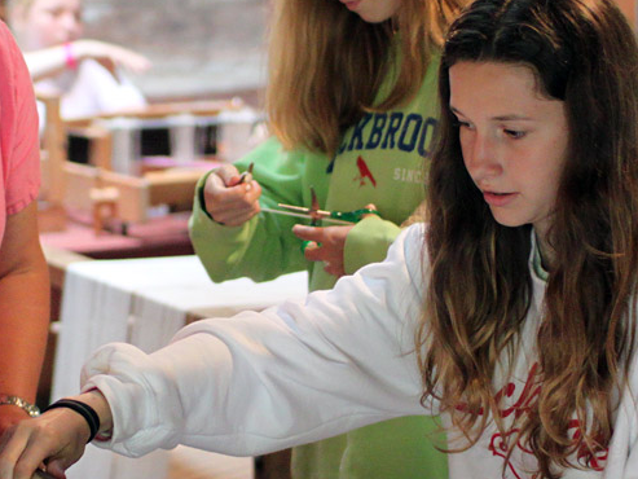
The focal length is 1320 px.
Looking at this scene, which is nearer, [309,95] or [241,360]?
[241,360]

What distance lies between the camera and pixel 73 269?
305 centimetres

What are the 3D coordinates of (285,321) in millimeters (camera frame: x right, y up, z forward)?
(-40, -98, 1572)

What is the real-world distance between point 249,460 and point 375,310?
165 cm

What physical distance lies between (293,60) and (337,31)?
78 mm

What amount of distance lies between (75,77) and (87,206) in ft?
4.99

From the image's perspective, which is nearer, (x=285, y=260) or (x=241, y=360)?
(x=241, y=360)

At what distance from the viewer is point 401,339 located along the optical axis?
62.2 inches

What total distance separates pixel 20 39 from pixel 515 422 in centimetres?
458

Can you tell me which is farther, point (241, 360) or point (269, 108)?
point (269, 108)

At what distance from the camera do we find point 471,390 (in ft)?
4.78

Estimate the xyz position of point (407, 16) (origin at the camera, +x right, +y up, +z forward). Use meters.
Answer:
(0.12, 0.31, 1.88)

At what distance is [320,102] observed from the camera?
1.95 metres

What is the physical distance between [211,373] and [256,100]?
4.90m

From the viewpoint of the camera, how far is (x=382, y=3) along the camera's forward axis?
189cm

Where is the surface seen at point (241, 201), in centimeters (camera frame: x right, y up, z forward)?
(-12, 6, 196)

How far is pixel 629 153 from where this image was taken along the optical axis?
137 cm

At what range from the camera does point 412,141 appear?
6.10 ft

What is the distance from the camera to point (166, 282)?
9.57ft

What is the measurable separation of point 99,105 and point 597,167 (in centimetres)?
442

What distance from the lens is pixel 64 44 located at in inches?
225
